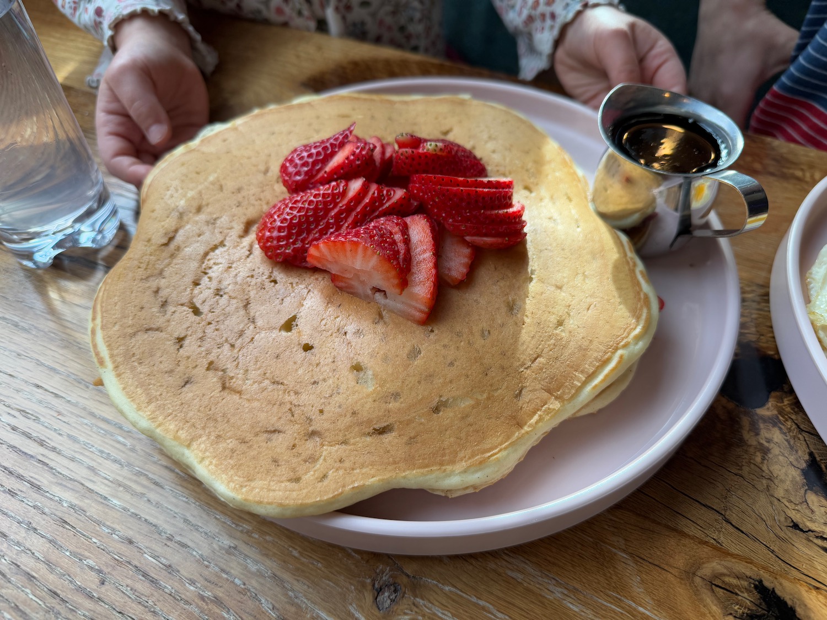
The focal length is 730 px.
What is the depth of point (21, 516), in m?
0.283
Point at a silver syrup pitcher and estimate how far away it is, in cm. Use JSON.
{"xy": [667, 168], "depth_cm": 32.1}
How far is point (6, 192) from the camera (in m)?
0.317
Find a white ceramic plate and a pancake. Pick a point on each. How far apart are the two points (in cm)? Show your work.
White ceramic plate: pixel (579, 441), depth: about 30.3 cm
Pancake: pixel (352, 360), depth: about 29.7 cm
Gap in the image plane: about 10.0 cm
Depth gap = 30.3 - 29.7 = 0.6 cm
Straight-line distance = sqrt(gap in the image plane^2 + depth gap^2) = sqrt(10.0^2 + 0.6^2) = 10.0 cm
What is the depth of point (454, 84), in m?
0.421
